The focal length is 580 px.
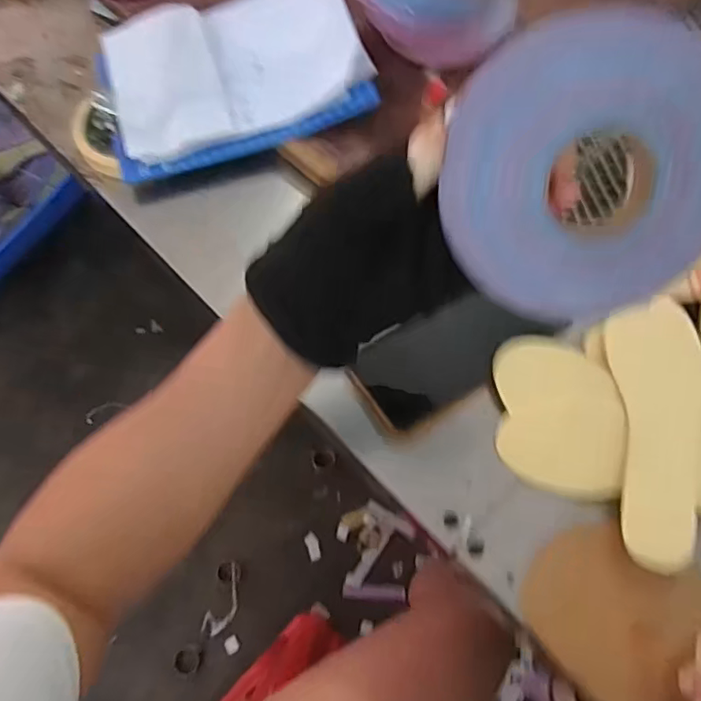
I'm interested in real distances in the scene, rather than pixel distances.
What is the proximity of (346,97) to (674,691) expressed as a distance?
0.472 meters

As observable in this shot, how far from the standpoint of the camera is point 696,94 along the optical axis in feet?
0.679

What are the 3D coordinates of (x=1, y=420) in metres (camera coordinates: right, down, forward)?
(-0.693, 0.138, 1.144)

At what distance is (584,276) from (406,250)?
7.7 centimetres

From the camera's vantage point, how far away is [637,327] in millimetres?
411

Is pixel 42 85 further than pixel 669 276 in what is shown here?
Yes

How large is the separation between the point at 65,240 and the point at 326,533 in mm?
797

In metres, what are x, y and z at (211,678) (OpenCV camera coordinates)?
(-0.231, 0.544, 0.963)

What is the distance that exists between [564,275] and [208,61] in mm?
393

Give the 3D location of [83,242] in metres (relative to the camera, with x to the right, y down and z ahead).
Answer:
(-0.562, -0.228, 1.210)

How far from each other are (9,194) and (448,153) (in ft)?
4.248

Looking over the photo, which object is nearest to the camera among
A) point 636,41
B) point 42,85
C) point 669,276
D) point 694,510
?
point 636,41

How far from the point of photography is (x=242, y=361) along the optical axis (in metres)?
0.294

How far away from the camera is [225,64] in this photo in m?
0.497

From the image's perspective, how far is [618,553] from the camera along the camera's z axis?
1.242 ft

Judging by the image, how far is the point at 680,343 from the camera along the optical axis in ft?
1.333

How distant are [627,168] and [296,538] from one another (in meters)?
0.963

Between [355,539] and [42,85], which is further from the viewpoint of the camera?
[355,539]

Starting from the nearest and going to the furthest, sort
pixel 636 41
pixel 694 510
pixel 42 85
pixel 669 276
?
pixel 636 41 → pixel 669 276 → pixel 694 510 → pixel 42 85

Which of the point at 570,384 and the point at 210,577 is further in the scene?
the point at 210,577

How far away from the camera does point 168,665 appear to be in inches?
38.66

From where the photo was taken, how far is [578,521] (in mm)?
389

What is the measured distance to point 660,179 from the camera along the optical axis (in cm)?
21.7
